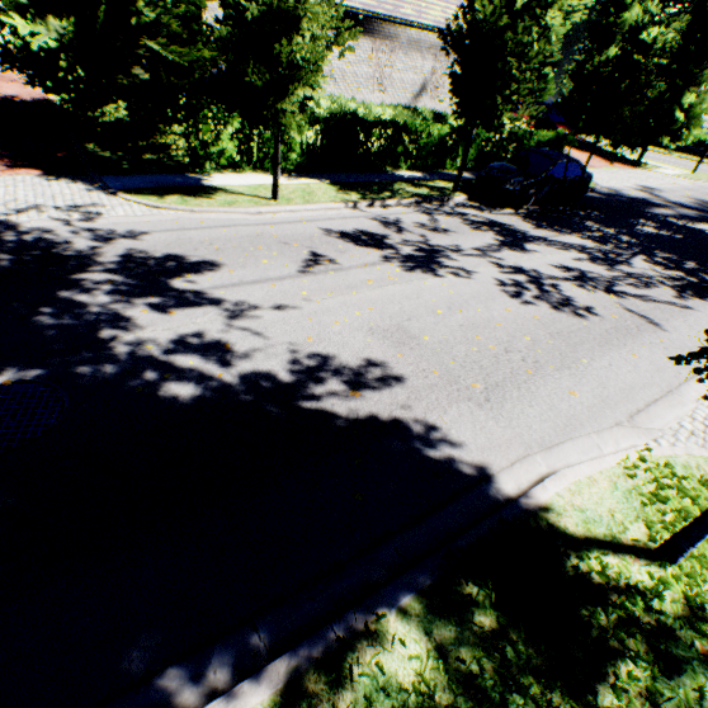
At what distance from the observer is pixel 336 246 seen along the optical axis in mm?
9178

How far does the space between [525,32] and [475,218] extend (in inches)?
183

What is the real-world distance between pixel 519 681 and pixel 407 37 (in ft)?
69.3

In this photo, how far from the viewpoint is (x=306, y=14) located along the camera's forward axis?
316 inches

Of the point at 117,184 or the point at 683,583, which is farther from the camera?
the point at 117,184

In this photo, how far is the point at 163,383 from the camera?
191 inches

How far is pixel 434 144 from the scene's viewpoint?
52.8ft

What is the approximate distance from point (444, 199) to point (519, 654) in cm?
1311

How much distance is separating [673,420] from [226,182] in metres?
11.6

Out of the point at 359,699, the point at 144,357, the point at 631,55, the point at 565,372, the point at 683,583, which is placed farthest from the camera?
the point at 631,55

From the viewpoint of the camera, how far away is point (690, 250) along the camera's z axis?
13.1m

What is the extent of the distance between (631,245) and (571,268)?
4032mm

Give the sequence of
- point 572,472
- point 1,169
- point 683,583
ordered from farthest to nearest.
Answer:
1. point 1,169
2. point 572,472
3. point 683,583

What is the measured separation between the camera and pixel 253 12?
738cm

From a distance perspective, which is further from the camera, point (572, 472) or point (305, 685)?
point (572, 472)

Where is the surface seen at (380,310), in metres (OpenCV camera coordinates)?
(0.44, -0.77, 7.12)

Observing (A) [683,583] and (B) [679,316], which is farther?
(B) [679,316]

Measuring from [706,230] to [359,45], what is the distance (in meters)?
15.1

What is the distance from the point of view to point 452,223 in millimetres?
11839

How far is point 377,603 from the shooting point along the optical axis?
126 inches

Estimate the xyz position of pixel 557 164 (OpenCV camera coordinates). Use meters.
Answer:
(6.99, -6.56, 14.26)

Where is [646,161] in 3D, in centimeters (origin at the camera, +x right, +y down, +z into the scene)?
(2157, -1426, 3087)

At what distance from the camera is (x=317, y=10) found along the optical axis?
324 inches
